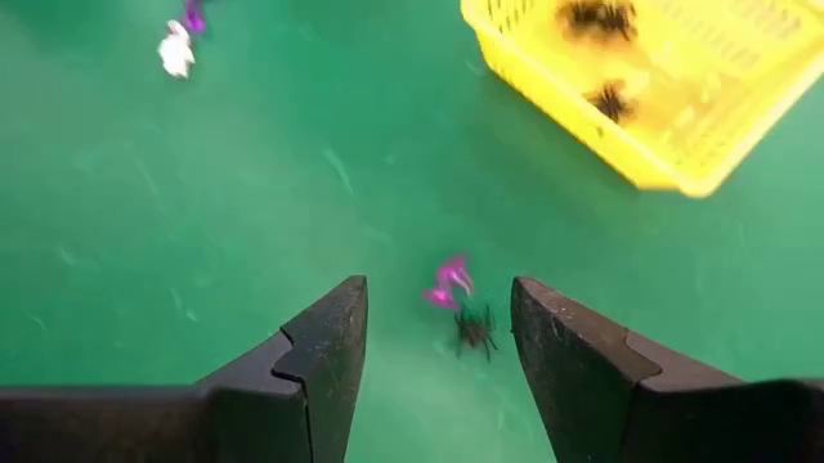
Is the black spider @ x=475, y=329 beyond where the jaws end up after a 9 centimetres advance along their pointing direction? Yep
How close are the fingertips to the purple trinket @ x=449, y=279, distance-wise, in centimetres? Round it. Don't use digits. Fifteen centimetres
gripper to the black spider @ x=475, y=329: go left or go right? Right
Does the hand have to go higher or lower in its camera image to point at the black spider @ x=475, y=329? Down
